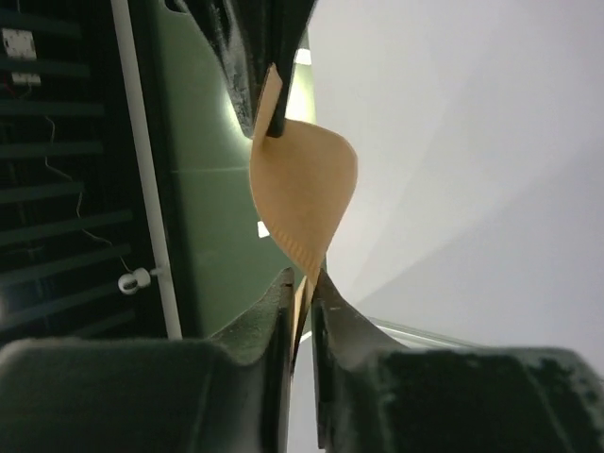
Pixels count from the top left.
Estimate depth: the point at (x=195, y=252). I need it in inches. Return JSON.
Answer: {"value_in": 58.5}
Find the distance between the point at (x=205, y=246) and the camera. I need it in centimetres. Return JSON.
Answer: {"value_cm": 144.2}
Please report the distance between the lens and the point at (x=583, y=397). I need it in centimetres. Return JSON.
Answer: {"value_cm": 3.1}
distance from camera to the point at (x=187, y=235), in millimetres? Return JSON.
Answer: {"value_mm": 1496}
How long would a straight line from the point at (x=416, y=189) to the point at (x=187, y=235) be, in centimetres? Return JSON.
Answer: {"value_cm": 103.4}
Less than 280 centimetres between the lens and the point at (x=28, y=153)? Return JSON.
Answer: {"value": true}
